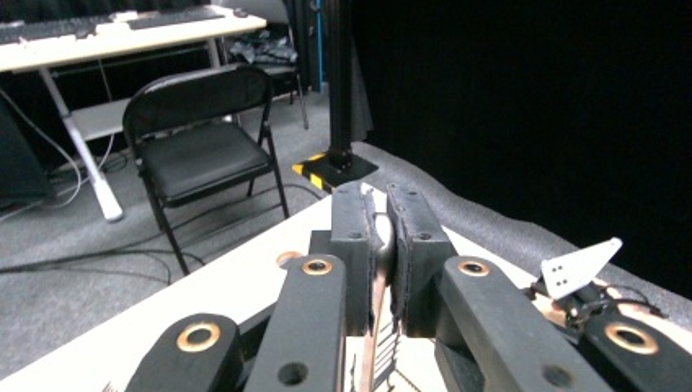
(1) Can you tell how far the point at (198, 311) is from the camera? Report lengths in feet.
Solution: about 1.7 ft
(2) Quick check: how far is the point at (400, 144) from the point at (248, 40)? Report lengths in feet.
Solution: about 4.2 ft
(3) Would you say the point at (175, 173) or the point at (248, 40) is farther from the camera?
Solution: the point at (248, 40)
